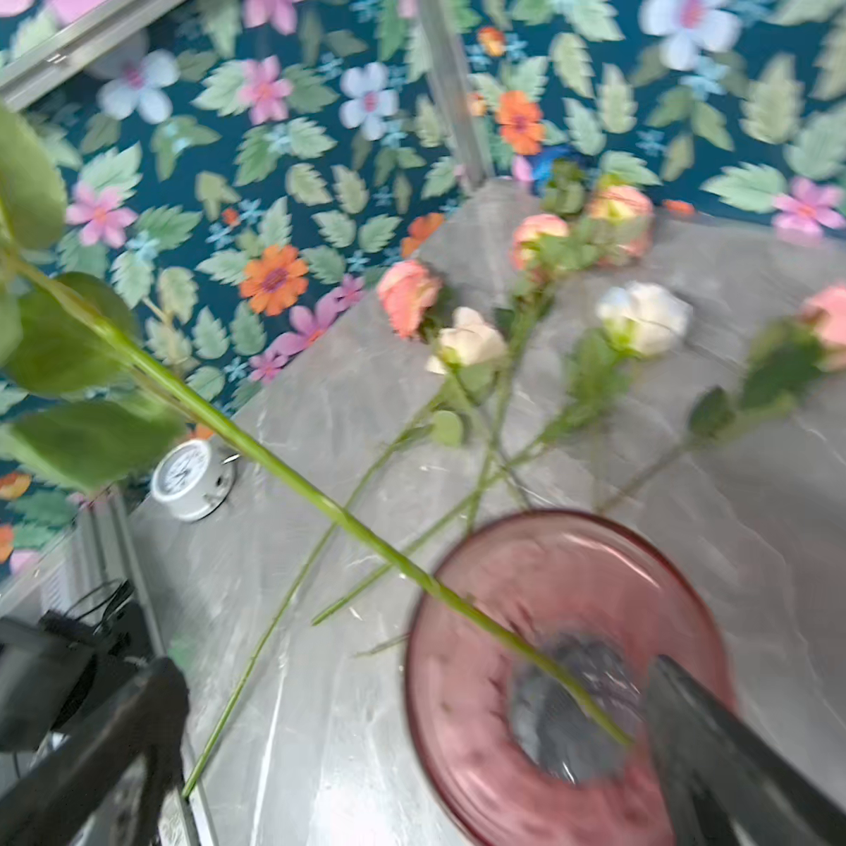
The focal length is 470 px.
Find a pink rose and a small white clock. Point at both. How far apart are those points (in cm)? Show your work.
Pink rose: at (407, 289), depth ≈ 57.1 cm
Small white clock: at (195, 474), depth ≈ 56.4 cm
Offset in the image plane ≈ 32.6 cm
Depth offset = 57.1 - 56.4 = 0.7 cm
Total distance = sqrt(offset in the image plane^2 + depth offset^2) = sqrt(32.6^2 + 0.7^2) = 32.6 cm
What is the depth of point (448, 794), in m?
0.148
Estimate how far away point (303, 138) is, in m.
0.653
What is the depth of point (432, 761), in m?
0.153
